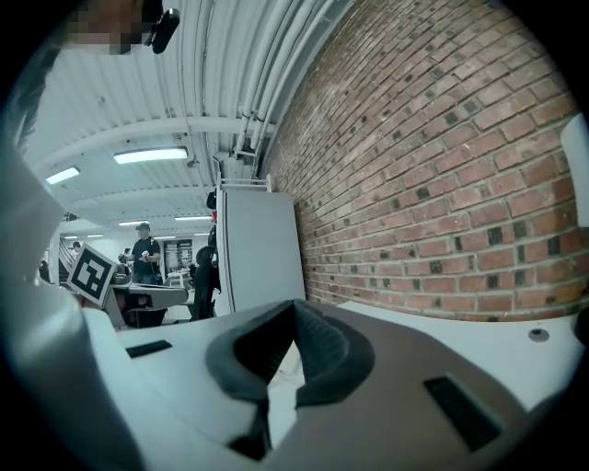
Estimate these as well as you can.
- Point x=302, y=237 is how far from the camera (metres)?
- Somewhere near 1.080 metres.
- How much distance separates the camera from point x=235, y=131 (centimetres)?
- Roughly 152.1 centimetres.
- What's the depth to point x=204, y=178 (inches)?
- The camera is 101.2 inches from point x=204, y=178.
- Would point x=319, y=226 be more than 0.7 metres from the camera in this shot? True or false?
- True.
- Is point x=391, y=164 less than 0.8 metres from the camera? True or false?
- True.
